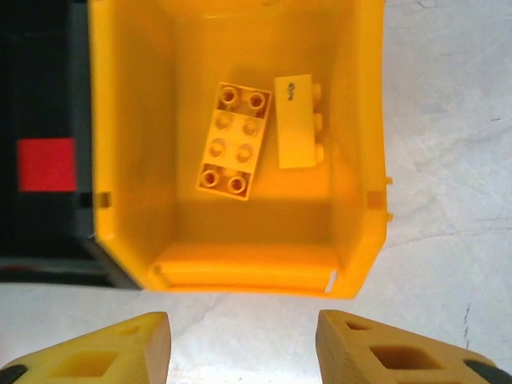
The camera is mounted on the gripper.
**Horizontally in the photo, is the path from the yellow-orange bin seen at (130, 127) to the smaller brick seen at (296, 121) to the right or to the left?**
right

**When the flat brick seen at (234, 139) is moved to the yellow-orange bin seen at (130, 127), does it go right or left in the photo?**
left

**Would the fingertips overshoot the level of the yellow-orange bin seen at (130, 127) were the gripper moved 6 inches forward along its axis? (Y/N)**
Y

